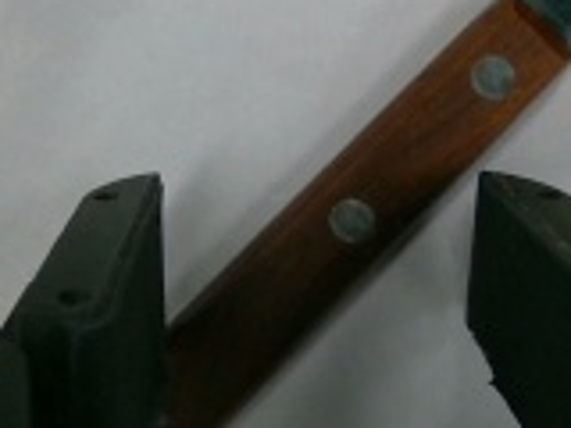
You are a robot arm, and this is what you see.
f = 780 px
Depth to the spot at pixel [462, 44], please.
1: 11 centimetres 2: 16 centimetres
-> 1
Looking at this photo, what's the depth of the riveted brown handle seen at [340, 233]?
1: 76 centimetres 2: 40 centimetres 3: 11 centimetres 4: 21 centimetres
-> 3
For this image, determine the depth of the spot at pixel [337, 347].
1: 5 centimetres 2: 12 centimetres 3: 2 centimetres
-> 2
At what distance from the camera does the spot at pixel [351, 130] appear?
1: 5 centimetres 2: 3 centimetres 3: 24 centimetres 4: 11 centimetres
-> 4
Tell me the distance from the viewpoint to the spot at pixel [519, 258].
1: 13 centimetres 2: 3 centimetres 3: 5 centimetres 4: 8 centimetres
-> 4
